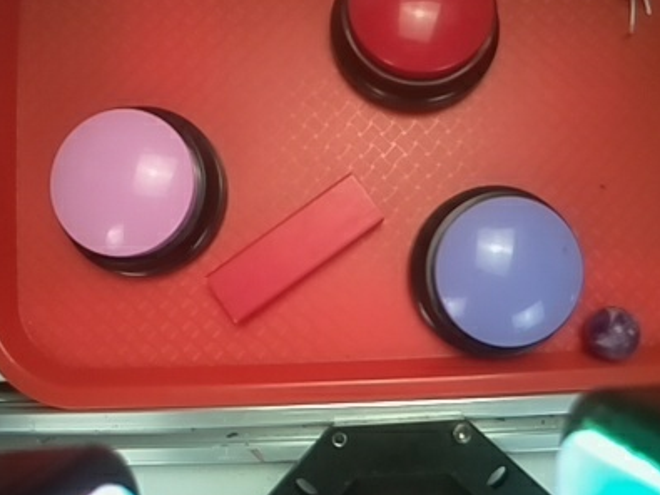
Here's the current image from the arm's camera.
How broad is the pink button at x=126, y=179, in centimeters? The real width of the pink button at x=126, y=179 is roughly 7 cm.
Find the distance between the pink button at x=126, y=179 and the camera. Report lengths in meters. The pink button at x=126, y=179 has a depth from the camera of 0.25 m.
